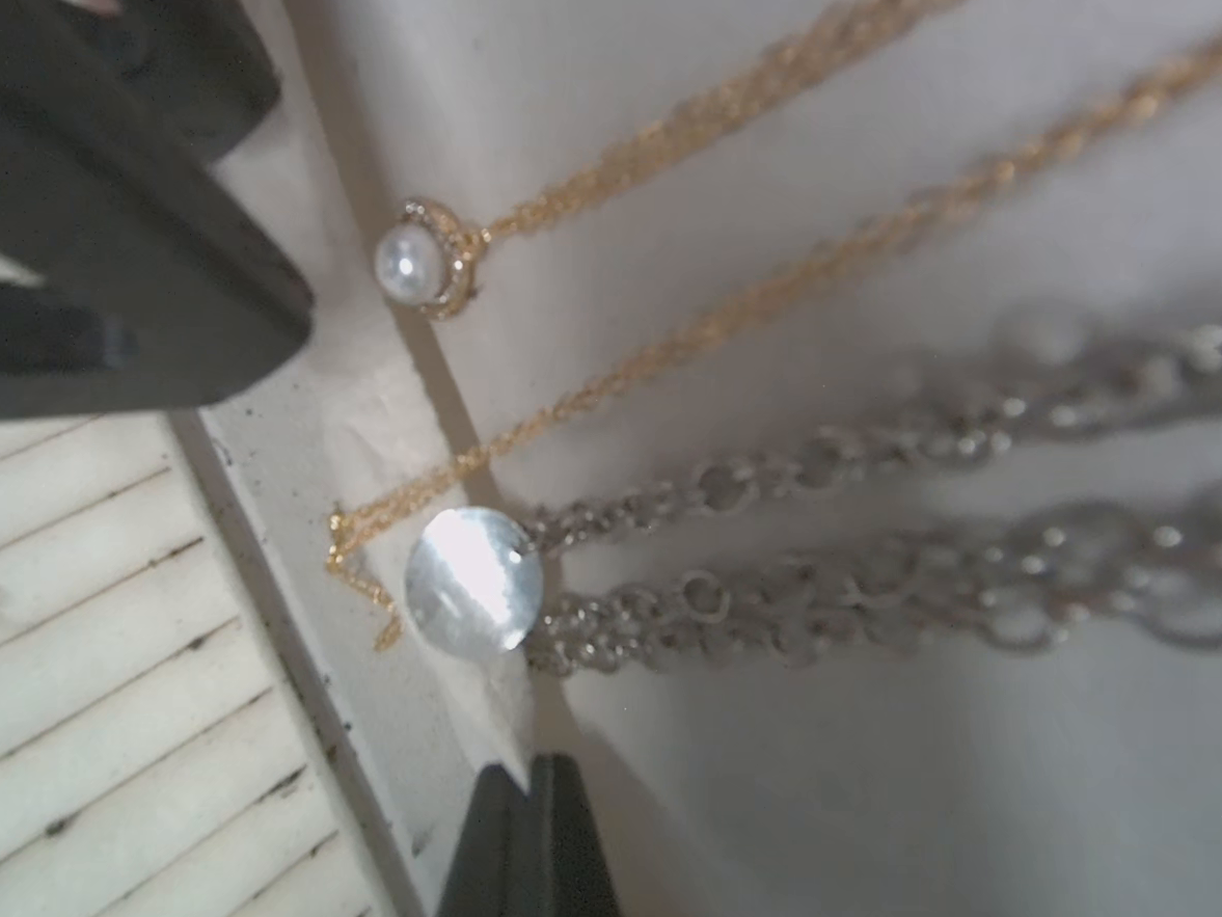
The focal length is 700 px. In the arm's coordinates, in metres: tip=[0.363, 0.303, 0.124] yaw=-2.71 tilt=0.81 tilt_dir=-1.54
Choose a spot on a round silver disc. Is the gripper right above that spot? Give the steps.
Round silver disc: pixel (470, 577)
Spot straight below the gripper: (460, 737)
Error right in the picture ~ -0.010 m
Error up in the picture ~ 0.024 m
Picture right, in the arm's axes = (cos(yaw), sin(yaw)) = (cos(-2.71), sin(-2.71)) = (-0.908, -0.418)
Picture up, in the arm's axes = (-sin(yaw), cos(yaw)) = (0.418, -0.908)
Move = error right * picture right + error up * picture up = -0.010 * (-0.908, -0.418) + 0.024 * (0.418, -0.908) = (0.019, -0.018) m
New position = tip + move = (0.363, 0.303) + (0.019, -0.018) = (0.382, 0.285) m
Distance to move = sqrt(0.019**2 + (-0.018)**2) = 0.026 m
Lined up (within 0.02 m)? 0.026 >= 0.02, so no
